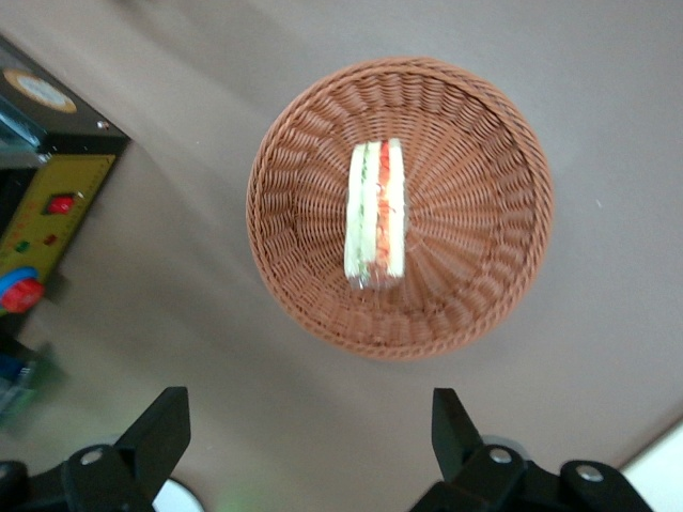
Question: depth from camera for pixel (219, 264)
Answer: 49.1 cm

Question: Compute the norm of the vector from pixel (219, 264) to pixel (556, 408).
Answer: 43.0 cm

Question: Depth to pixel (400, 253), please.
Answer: 34.3 cm

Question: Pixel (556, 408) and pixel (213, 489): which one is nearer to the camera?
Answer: pixel (556, 408)

